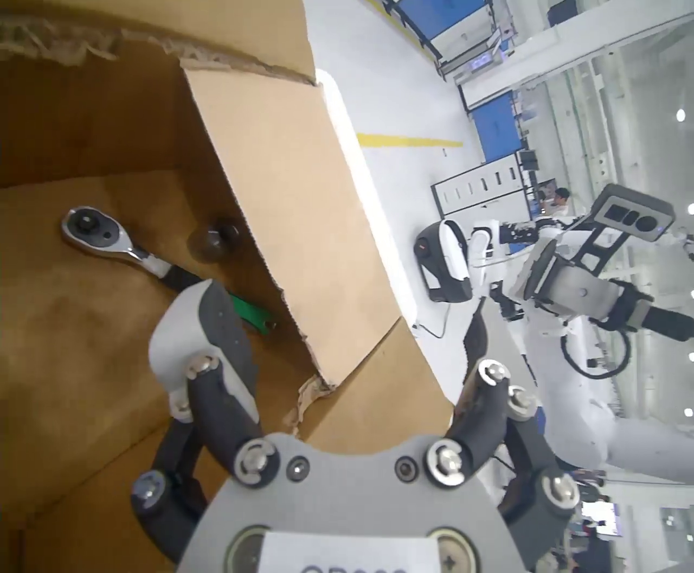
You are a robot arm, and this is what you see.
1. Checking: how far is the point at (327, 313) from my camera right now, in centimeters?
19.2
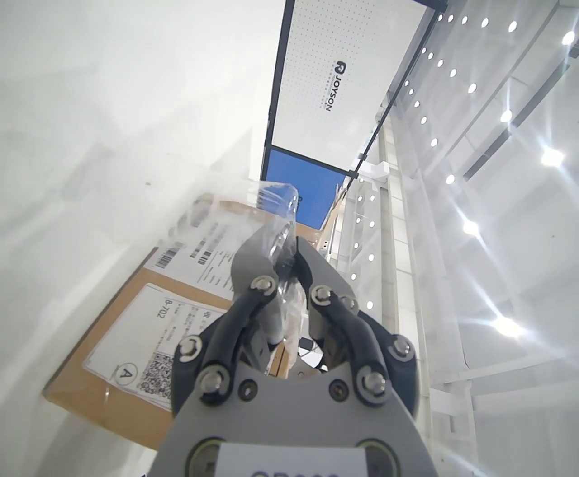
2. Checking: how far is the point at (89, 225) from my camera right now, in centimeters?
13.5
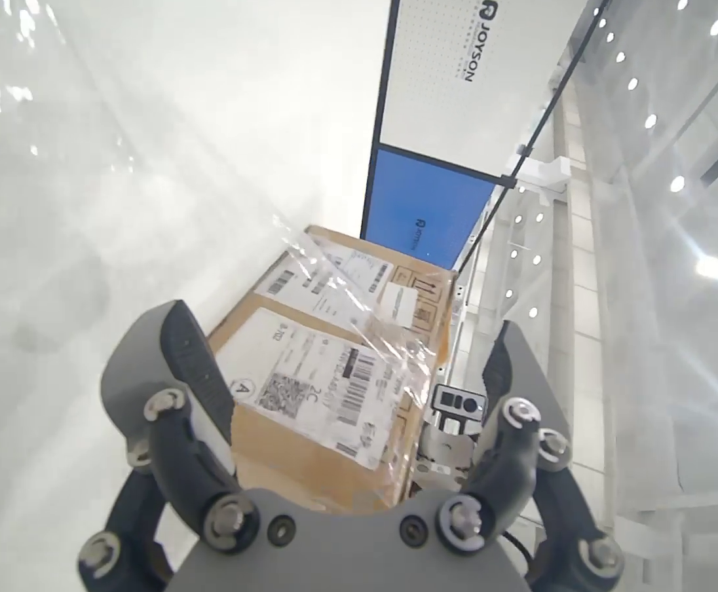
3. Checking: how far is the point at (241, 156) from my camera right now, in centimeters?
19.3
